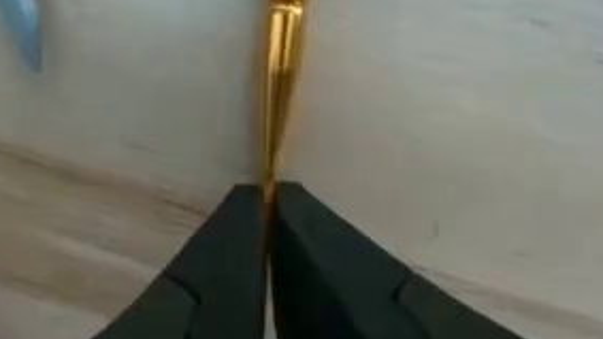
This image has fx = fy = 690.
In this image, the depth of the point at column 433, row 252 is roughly 11.3 cm.
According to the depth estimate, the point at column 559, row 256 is 11.4 cm from the camera.
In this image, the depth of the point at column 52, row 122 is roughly 10.3 cm.
